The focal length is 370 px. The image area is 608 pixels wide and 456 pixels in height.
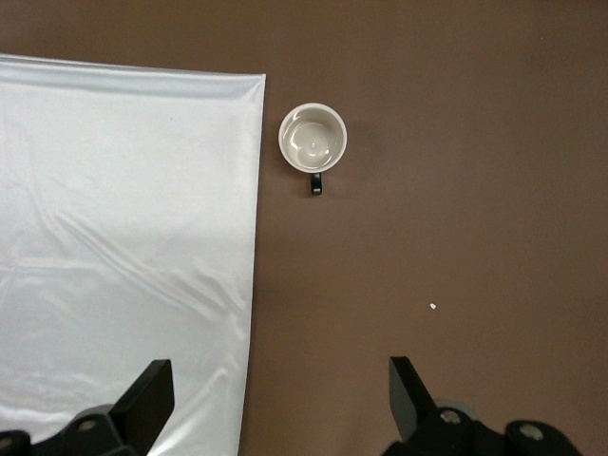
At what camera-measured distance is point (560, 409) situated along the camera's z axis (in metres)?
0.603

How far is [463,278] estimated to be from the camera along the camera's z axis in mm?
586

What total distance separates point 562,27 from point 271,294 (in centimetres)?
60.0

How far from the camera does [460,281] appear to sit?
23.08 inches

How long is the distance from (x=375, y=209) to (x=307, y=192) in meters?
0.110

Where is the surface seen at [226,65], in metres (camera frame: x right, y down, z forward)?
(-0.121, -0.249, 0.553)

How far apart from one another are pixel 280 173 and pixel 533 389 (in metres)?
0.544

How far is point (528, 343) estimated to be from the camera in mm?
596

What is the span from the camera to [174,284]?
58.1 centimetres

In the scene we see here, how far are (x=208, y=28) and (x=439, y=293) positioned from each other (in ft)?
1.778

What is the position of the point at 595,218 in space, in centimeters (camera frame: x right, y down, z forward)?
(45.6, -1.7, 57.4)

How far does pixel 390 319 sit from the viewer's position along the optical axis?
59.3cm

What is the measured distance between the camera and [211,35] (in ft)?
1.797

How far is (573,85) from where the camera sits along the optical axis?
0.551m

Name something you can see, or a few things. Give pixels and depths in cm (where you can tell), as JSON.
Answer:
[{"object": "mug", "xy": [313, 140]}, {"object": "cloth", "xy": [123, 238], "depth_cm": 57.1}]
